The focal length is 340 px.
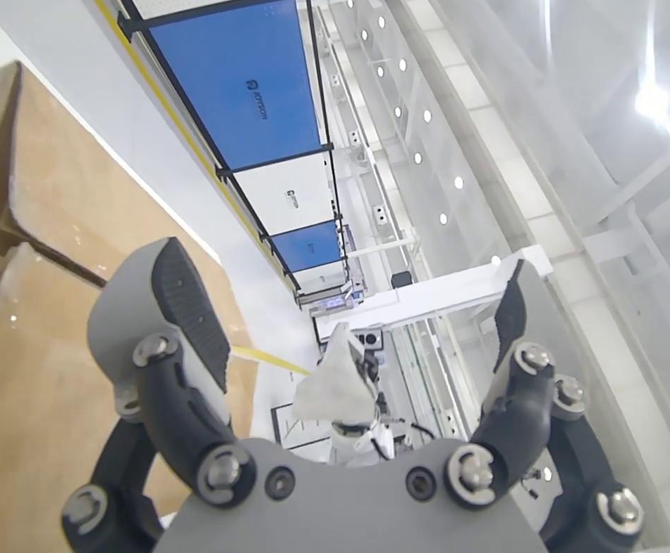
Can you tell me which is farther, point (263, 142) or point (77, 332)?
point (263, 142)

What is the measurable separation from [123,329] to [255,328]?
135.31 inches

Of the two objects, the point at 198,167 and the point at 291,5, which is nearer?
the point at 291,5

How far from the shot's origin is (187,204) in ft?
7.903

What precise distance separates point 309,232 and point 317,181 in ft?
3.522

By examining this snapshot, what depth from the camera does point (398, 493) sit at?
0.061 metres

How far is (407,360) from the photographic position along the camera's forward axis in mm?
7640

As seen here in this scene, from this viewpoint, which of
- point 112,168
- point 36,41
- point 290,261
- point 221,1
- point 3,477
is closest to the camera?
point 3,477

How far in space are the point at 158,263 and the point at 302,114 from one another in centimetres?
306.0

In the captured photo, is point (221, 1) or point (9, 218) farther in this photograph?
point (221, 1)

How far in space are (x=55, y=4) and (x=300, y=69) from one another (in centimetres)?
150.1

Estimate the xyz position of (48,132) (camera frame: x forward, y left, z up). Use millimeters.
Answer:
(185, 164, 81)

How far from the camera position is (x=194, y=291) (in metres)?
0.111

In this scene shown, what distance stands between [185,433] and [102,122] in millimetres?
2048

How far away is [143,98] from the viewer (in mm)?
2038

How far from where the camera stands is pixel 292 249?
195.83 inches

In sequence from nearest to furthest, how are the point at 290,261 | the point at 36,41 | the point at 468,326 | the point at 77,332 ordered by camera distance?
the point at 77,332, the point at 36,41, the point at 290,261, the point at 468,326

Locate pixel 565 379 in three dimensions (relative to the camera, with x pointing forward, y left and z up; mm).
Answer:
(77, -54, -24)

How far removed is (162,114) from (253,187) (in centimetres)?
135.5

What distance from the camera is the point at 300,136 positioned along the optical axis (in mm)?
3044

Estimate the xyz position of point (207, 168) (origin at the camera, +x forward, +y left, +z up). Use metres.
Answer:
(2.976, 1.143, 0.970)

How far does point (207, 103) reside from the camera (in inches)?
99.54

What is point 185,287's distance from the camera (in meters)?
0.107
